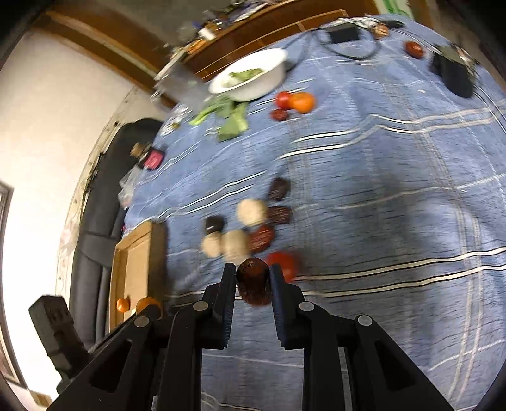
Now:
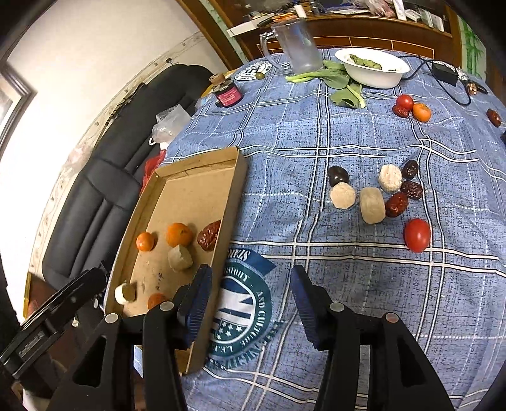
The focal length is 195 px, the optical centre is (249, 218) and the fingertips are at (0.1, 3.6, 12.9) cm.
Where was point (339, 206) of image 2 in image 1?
[213, 255]
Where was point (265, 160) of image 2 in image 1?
[173, 222]
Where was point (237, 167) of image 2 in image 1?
[153, 237]
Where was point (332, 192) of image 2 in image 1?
[205, 244]
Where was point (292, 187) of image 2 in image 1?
[185, 245]
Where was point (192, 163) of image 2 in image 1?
[133, 237]
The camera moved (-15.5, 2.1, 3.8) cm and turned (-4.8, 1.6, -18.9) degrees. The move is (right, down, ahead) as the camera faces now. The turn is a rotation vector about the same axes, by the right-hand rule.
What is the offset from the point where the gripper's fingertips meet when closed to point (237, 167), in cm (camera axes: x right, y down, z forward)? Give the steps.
Same point in image 1: (153, 237)
Lens distortion: too large to triangulate
Estimated depth ~ 25.7 cm
Right of the camera = (x - centre x) * depth / focal length = (237 - 249) * 25.7 / 195 = -1.6 cm
Down from the camera = (y - centre y) * depth / focal length = (167 - 218) * 25.7 / 195 = -6.7 cm
Offset = (right, down, depth) - fingertips = (-1.6, -6.7, 25.7) - (0.1, 3.6, 12.9) = (-1.7, -10.3, 12.8) cm
Would closing now pinch that exact spot? no
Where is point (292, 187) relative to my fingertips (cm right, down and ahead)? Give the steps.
Same point in image 1: (185, 245)
Lens distortion: small
Without the rotation = (185, 245) rotated by (4.8, -1.6, 18.9) degrees = (177, 206)
Shift in x = 177 - 292 = -115 px
Pixels from centre = 177 - 249 = -72 px
Depth = (focal length * move right - pixels from centre * move ahead) / shift = (195 * (-15.5) - (-72) * 3.8) / (-115) = (-3022.5 - (-273.6)) / (-115) = -2748.9 / (-115) = 23.9 cm
Right of the camera = (x - centre x) * depth / focal length = (292 - 249) * 23.9 / 195 = 5.3 cm
Down from the camera = (y - centre y) * depth / focal length = (187 - 218) * 23.9 / 195 = -3.8 cm
Offset = (right, down, depth) - fingertips = (5.3, -3.8, 23.9) - (0.1, 3.6, 12.9) = (5.2, -7.4, 11.0) cm
Would closing now pinch that exact spot? no
